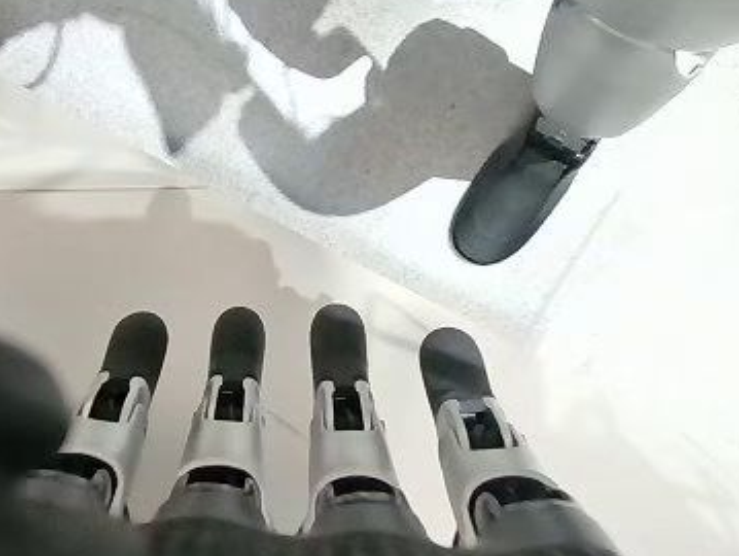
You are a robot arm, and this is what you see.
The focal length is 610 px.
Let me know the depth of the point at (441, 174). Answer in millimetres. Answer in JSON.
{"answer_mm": 557}
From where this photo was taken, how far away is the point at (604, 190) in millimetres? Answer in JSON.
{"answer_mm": 559}
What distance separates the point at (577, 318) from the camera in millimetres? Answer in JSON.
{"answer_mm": 570}
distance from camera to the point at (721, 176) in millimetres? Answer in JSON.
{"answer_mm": 558}
